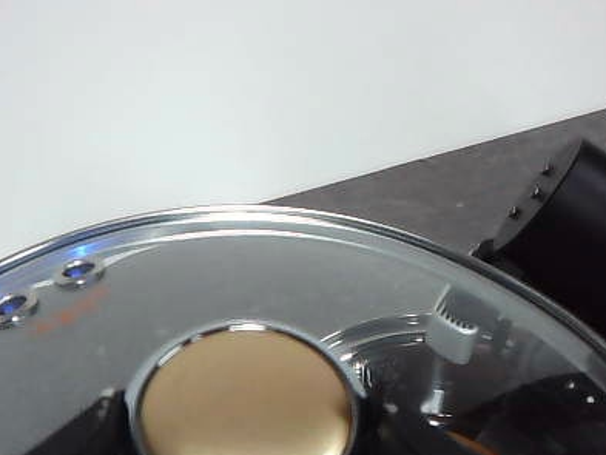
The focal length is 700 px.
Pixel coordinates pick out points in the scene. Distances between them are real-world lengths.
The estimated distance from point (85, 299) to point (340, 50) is 73.1 centimeters.
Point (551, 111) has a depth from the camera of 105.1 centimeters.
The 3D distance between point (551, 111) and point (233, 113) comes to 48.0 centimeters.
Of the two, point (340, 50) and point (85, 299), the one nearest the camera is point (85, 299).
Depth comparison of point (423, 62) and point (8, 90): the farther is point (423, 62).
